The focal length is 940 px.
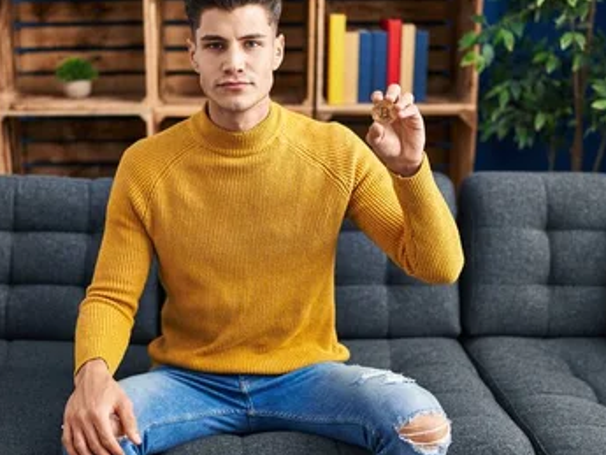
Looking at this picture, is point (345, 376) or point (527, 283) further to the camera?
point (527, 283)

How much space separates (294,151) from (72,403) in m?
0.61

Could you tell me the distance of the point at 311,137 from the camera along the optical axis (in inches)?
69.2

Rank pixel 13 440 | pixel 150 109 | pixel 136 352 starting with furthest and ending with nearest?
pixel 150 109 > pixel 136 352 > pixel 13 440

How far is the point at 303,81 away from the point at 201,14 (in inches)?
71.7

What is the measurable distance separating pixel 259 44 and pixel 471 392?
0.79 metres

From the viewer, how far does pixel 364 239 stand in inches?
84.8

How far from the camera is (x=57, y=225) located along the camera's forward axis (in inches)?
83.2

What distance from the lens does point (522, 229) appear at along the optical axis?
2176mm

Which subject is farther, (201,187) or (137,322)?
(137,322)

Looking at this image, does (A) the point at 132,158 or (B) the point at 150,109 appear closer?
(A) the point at 132,158

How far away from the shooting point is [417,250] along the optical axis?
1.66 metres

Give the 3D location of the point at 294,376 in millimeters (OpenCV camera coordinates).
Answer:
(-16, 271, 1710)

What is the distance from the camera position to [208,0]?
5.20 feet

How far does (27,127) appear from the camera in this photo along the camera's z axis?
343cm

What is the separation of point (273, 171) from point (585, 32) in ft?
5.81

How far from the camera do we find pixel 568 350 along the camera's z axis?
210 centimetres

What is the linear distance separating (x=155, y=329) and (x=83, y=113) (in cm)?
119

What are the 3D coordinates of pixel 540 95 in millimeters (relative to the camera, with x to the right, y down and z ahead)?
(742, -413, 3028)

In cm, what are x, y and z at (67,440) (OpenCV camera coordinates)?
(-37, 33, 144)

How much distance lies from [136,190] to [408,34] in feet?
5.31

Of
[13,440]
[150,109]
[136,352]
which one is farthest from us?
[150,109]

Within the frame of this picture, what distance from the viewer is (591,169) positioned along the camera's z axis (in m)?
3.50
